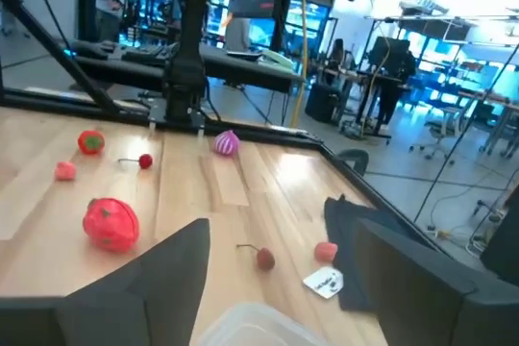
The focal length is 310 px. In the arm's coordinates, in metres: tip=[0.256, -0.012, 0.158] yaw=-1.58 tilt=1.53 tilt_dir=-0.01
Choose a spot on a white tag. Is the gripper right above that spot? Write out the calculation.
White tag: pixel (324, 282)
Spot straight below the gripper: below the picture
Gap right in the picture ≈ 0.100 m
Gap up in the picture ≈ 0.186 m
Picture right, in the arm's axes = (cos(yaw), sin(yaw)) = (cos(-1.58), sin(-1.58)) = (-0.009, -1.000)
Picture up, in the arm's axes = (-sin(yaw), cos(yaw)) = (1.000, -0.009)
Move = gap right × picture right + gap up × picture up = 0.100 × (-0.009, -1.000) + 0.186 × (1.000, -0.009) = (0.185, -0.102) m
New position = tip + move = (0.256, -0.012) + (0.185, -0.102) = (0.441, -0.114) m
Length of the move = √(0.185² + (-0.102)²) = 0.211 m
Lined up (within 0.02 m)? 0.211 ≥ 0.02, so no
